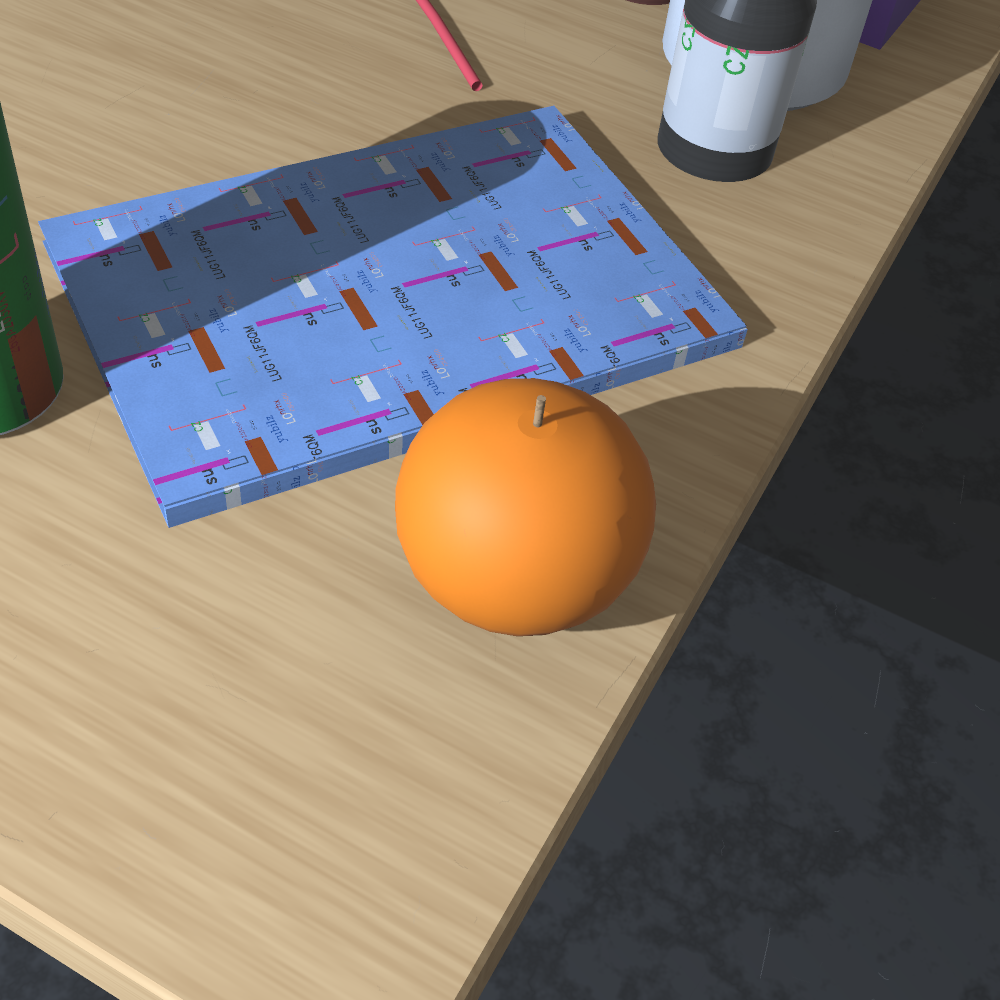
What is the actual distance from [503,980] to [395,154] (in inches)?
31.67

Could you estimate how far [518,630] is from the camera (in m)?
0.381

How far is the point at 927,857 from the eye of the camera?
48.66 inches

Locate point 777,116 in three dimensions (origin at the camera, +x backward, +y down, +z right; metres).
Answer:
(-0.553, -0.160, 0.116)

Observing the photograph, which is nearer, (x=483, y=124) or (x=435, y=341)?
(x=435, y=341)

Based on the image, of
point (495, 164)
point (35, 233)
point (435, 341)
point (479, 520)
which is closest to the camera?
point (479, 520)

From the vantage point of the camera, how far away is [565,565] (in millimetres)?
362

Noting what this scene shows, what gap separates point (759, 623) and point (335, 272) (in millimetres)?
983

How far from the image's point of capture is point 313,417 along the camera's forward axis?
1.465 feet

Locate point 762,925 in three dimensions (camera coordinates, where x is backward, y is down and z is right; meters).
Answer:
(-1.180, 0.379, 0.234)

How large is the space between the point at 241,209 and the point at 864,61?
32.1 cm

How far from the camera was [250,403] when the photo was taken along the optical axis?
0.448m

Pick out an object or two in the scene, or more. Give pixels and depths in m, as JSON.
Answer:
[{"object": "book", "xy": [370, 301], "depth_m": 0.486}]

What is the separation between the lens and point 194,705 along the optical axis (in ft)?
1.259

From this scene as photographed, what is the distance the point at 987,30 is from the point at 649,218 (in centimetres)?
26.4

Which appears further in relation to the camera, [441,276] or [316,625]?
[441,276]

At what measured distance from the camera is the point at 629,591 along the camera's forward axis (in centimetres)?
42.3

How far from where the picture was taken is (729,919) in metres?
1.181
